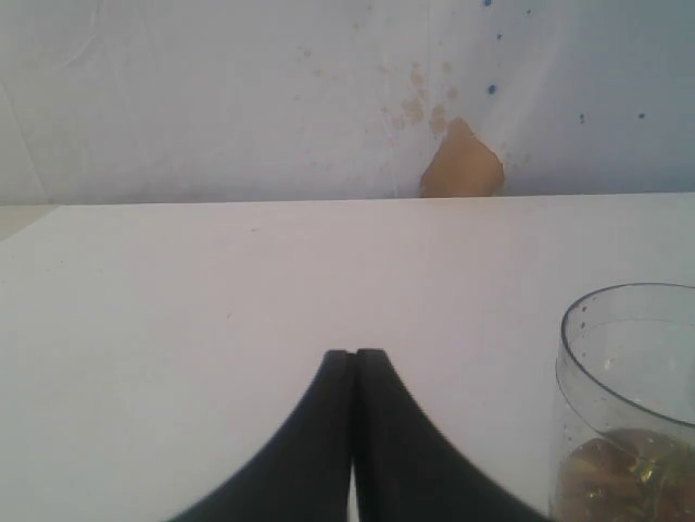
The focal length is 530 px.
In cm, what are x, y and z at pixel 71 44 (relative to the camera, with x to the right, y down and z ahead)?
(-28.9, -20.3, 57.0)

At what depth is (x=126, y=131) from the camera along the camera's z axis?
618 millimetres

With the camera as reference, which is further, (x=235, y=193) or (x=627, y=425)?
(x=235, y=193)

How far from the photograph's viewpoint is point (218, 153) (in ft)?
2.053

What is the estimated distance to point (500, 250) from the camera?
489 mm

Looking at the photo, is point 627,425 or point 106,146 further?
point 106,146

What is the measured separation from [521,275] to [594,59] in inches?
10.07

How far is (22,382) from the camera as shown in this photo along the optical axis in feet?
1.160

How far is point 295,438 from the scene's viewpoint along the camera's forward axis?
0.079 metres

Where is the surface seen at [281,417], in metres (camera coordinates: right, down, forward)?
(-0.038, 0.106, 0.316)

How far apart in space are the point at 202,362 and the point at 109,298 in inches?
5.16

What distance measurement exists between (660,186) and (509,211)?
0.192m

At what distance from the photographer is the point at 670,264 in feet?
1.480

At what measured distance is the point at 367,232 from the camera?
537 millimetres

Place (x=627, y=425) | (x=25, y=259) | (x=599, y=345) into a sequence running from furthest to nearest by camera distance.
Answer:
(x=25, y=259) > (x=599, y=345) > (x=627, y=425)

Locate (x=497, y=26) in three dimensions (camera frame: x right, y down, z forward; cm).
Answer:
(15.1, -20.9, 53.5)

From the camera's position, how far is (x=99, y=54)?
1.885 feet

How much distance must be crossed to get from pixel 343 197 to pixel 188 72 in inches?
8.71

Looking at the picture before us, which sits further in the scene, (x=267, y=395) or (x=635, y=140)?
(x=635, y=140)

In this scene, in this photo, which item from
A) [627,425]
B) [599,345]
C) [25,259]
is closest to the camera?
[627,425]

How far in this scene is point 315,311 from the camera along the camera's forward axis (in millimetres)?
413

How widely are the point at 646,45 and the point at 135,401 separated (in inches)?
21.92

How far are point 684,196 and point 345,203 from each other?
1.195 ft
